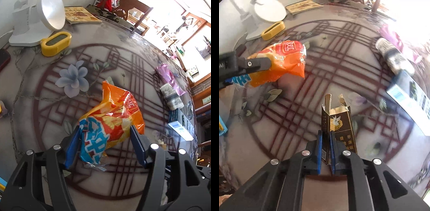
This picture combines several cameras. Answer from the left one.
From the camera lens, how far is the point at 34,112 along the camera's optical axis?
14.2 cm

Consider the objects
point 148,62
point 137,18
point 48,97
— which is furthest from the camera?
point 137,18

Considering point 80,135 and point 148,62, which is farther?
point 148,62

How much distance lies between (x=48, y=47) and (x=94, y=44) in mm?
138

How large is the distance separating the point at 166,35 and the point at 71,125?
489.8 cm

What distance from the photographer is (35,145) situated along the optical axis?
0.410ft

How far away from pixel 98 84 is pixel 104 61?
0.255 ft

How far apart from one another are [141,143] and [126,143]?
113 millimetres

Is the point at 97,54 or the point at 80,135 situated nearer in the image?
the point at 80,135

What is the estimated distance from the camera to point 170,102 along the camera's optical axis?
0.25 meters

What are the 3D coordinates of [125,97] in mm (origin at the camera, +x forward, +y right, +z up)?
(142, 29, 11)

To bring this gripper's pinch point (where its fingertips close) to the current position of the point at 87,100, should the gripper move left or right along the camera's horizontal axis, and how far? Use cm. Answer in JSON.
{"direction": "left", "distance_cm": 3.5}

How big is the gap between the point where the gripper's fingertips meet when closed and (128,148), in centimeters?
8.9

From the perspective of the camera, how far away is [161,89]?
0.27 metres

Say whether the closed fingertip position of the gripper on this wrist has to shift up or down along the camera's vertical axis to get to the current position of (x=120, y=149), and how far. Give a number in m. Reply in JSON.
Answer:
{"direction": "down", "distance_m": 0.054}

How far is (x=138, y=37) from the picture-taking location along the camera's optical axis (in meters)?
0.40

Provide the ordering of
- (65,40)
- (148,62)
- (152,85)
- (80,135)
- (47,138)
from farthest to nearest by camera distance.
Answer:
(148,62), (152,85), (65,40), (47,138), (80,135)

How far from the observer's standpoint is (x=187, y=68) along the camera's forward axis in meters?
2.04

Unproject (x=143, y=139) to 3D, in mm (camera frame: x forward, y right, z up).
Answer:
(89, 37, -33)

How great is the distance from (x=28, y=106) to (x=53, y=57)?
0.13 meters

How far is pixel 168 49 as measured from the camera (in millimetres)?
2440

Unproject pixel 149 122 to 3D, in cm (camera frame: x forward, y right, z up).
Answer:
(22.8, 10.8, -4.2)

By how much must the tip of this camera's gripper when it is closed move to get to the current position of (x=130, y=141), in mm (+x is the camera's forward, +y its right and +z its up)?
(59, 49, -44)

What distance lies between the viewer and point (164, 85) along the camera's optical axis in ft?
0.84

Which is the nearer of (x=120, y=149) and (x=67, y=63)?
(x=120, y=149)

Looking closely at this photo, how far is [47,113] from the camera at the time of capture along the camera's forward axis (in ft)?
0.50

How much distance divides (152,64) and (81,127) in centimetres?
36.5
